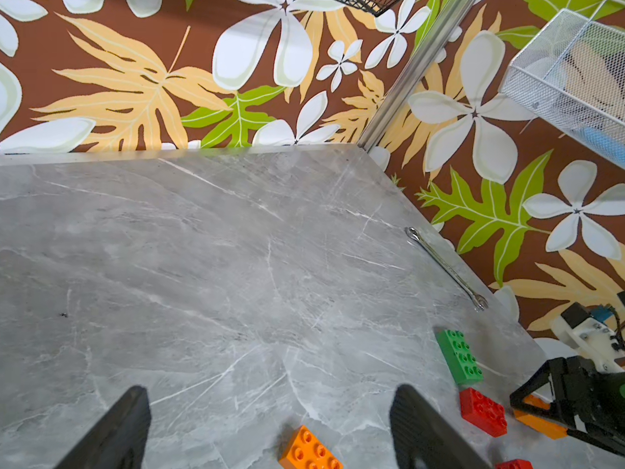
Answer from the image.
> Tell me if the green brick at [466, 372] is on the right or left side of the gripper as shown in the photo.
right
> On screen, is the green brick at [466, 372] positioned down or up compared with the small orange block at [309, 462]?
up
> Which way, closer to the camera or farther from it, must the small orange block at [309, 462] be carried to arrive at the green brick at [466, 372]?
farther
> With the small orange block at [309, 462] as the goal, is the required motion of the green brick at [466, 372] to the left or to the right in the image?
left
